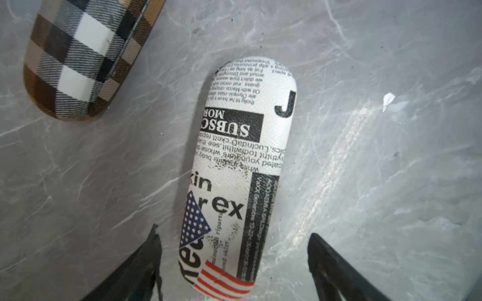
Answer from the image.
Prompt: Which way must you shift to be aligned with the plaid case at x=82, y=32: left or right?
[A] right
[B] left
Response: [B] left

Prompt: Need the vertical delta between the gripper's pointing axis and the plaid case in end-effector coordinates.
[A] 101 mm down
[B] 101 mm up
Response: [B] 101 mm up

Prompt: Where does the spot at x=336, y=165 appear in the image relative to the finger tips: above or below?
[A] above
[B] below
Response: [A] above

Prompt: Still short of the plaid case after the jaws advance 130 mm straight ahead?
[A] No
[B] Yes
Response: [A] No

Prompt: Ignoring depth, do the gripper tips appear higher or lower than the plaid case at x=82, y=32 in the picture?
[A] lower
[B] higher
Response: [A] lower

